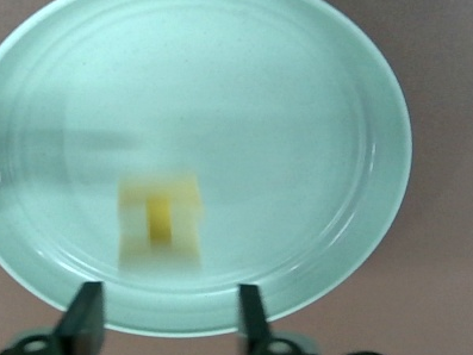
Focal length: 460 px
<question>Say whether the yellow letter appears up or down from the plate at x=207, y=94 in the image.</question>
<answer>down</answer>
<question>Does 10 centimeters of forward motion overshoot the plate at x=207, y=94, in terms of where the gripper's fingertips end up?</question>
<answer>Yep</answer>
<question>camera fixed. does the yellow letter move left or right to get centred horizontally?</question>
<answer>right</answer>
